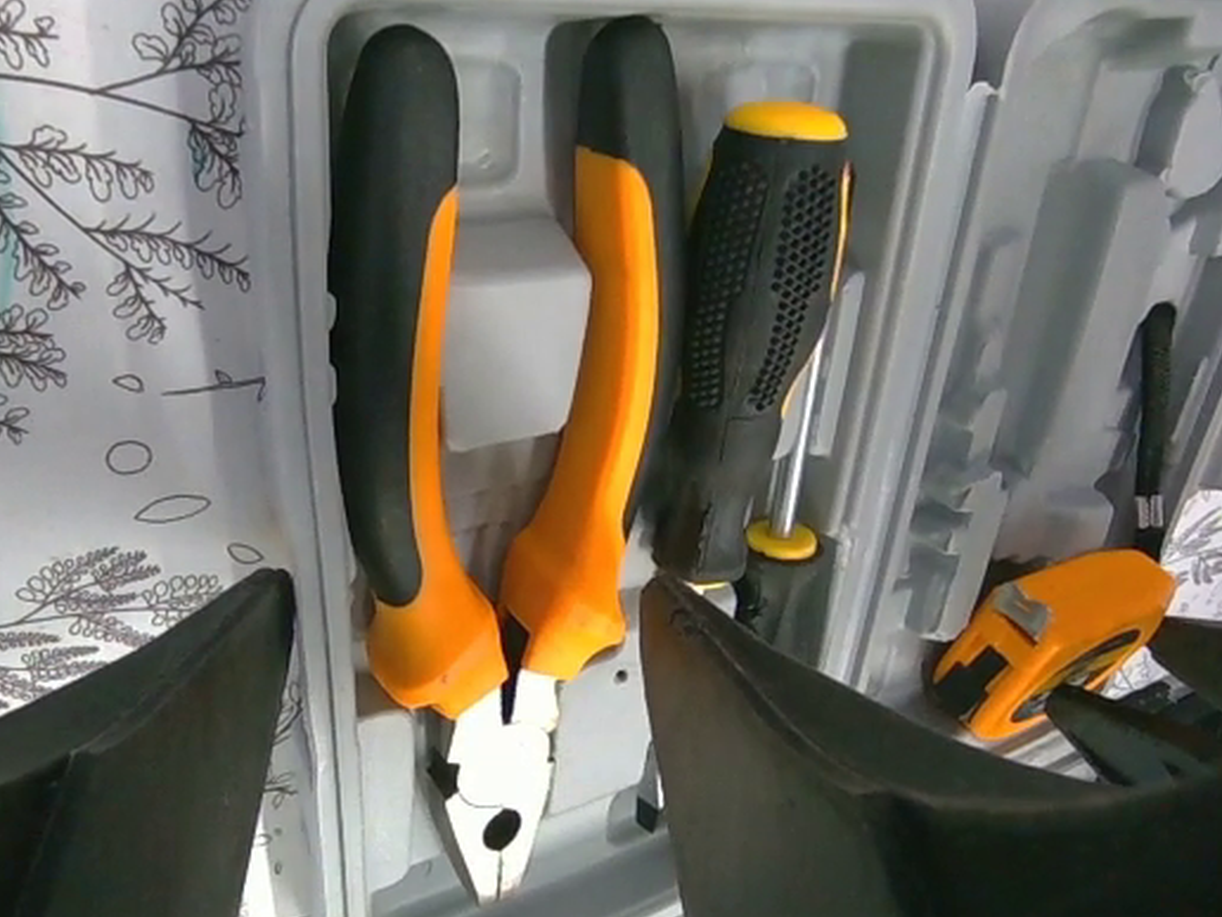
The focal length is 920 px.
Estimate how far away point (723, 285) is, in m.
0.14
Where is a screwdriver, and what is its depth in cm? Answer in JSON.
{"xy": [770, 214], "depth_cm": 13.6}
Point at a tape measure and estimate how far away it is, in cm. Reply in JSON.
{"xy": [1059, 626], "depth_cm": 22.7}
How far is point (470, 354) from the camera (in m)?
0.14
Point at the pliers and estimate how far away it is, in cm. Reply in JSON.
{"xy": [481, 664], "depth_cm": 15.4}
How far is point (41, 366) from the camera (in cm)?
12.8
